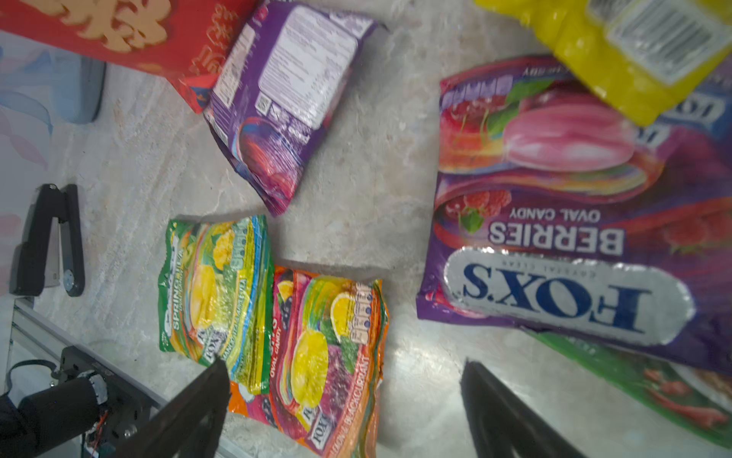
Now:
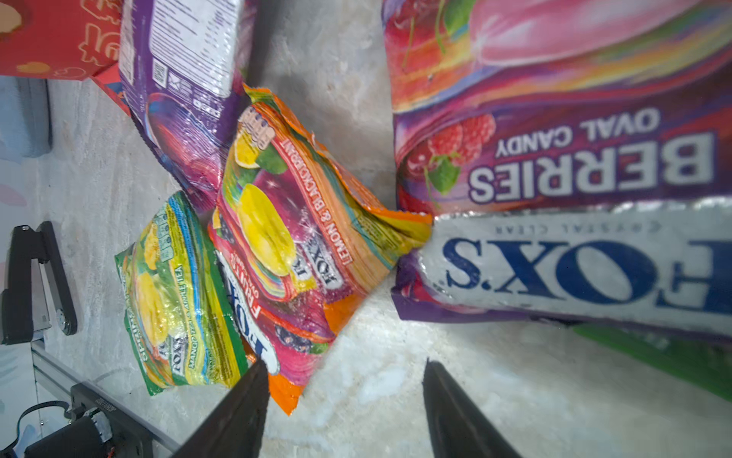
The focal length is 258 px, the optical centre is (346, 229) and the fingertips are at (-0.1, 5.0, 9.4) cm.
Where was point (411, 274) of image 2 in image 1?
[435, 284]
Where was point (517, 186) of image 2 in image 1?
[519, 237]
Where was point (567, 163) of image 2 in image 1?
[551, 230]
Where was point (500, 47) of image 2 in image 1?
[521, 153]
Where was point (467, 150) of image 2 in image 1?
[491, 209]
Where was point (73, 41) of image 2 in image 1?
[190, 55]
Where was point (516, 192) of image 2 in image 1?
[519, 241]
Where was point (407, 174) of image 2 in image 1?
[444, 214]
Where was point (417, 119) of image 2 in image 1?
[458, 180]
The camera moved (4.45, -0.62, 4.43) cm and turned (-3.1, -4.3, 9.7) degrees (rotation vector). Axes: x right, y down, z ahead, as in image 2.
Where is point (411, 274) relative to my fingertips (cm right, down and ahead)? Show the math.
In image 1: (435, 284)
Lens distortion: small
Corrected for the turn = (435, 284) rotated by (3.1, 4.3, -9.7) degrees = (463, 253)
Parallax in x = 463 − 411 = 52 px
Pixels from centre = 463 − 346 = 117 px
Depth = (focal length × move right − pixels from centre × move ahead) ÷ parallax = (258 × 4.45 − 117 × 4.43) ÷ 52 = (1148.1 − 518.31) ÷ 52 = 629.79 ÷ 52 = 12.1 cm
Right of the camera = (x − centre x) × depth ÷ focal length = (411 − 346) × 12.1 ÷ 258 = 3.0 cm
Down from the camera = (y − centre y) × depth ÷ focal length = (274 − 229) × 12.1 ÷ 258 = 2.1 cm
From the fingertips = (right, down, depth) − fingertips = (3.0, 2.1, 12.1) − (-0.1, 5.0, 9.4) = (3.1, -2.9, 2.7) cm
Between the fingers? no
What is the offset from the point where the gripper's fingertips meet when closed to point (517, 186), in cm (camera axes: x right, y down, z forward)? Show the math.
In image 1: (519, 237)
Lens distortion: small
Corrected for the turn = (519, 237) rotated by (3.1, 4.3, -9.7) degrees = (547, 190)
Parallax in x = 547 − 517 = 30 px
Pixels from centre = 547 − 346 = 201 px
Depth = (focal length × move right − pixels from centre × move ahead) ÷ parallax = (258 × 4.45 − 201 × 4.43) ÷ 30 = (1148.1 − 890.43) ÷ 30 = 257.67 ÷ 30 = 8.6 cm
Right of the camera = (x − centre x) × depth ÷ focal length = (517 − 346) × 8.6 ÷ 258 = 5.7 cm
Down from the camera = (y − centre y) × depth ÷ focal length = (186 − 229) × 8.6 ÷ 258 = -1.4 cm
From the fingertips = (right, down, depth) − fingertips = (5.7, -1.4, 8.6) − (-0.1, 5.0, 9.4) = (5.8, -6.4, -0.8) cm
Between the fingers? no
